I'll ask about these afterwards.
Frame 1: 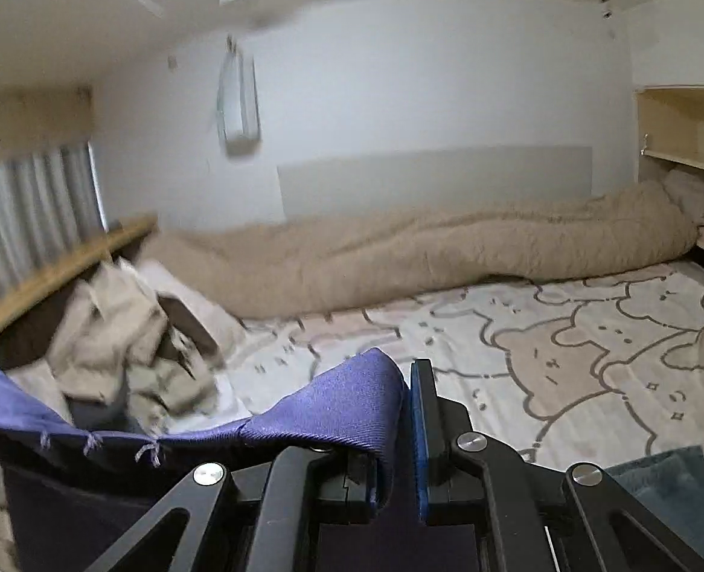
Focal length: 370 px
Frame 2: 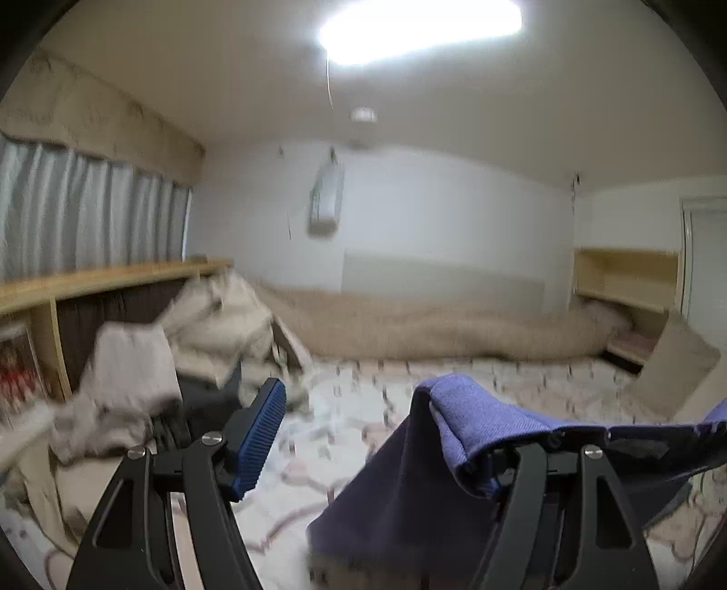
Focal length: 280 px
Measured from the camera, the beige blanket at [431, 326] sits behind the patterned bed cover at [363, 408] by 0.366 m.
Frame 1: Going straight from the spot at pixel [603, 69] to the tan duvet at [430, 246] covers 0.950 m.
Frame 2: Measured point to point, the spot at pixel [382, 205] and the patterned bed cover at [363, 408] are 0.955 m apart.
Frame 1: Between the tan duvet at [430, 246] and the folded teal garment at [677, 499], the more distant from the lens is the tan duvet.
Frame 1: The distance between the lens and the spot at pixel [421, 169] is 1.196 m.
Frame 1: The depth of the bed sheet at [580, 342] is 0.764 m.
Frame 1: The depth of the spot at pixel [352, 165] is 1.216 m.
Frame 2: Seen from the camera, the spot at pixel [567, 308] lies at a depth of 1.398 m.
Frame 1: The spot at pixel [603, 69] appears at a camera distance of 0.947 m.
